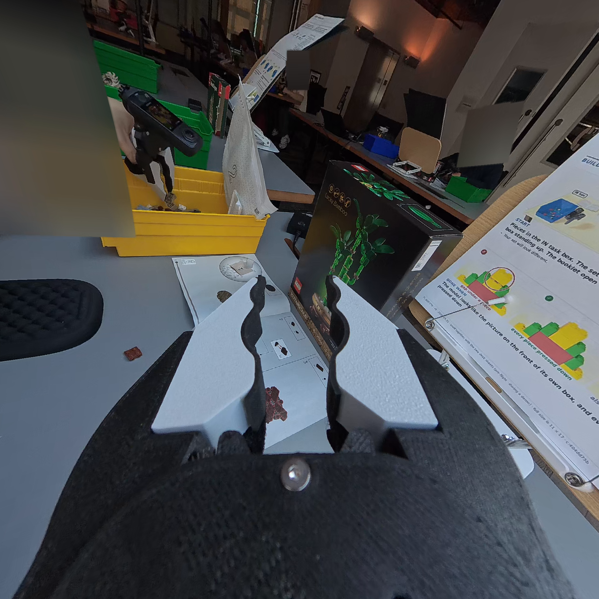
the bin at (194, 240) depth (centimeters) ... 49.6
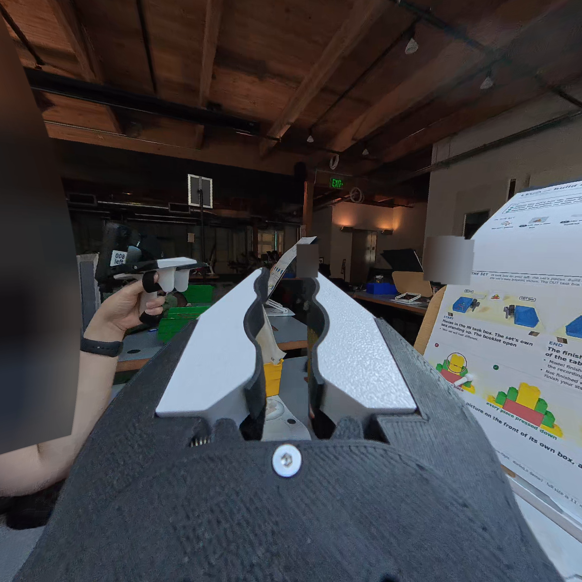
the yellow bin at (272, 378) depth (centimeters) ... 65.7
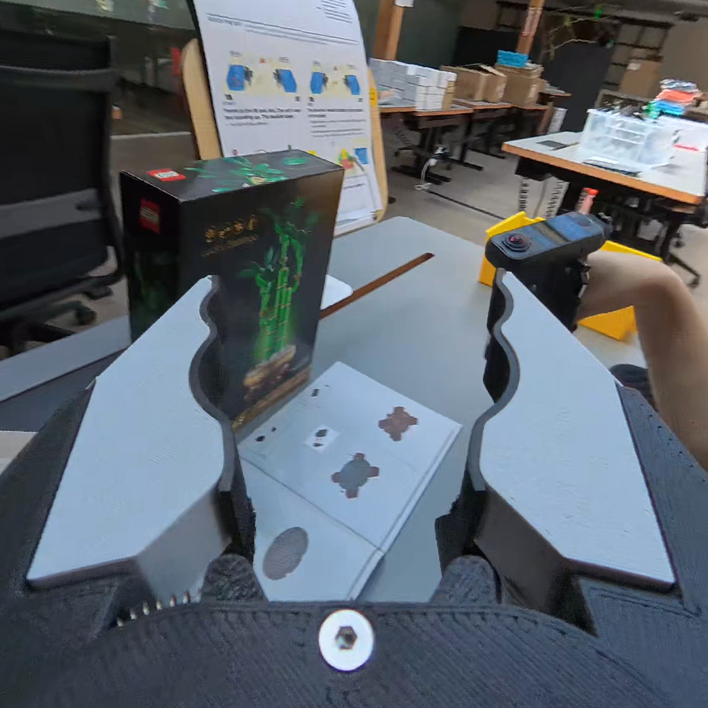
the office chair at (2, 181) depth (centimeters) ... 105.5
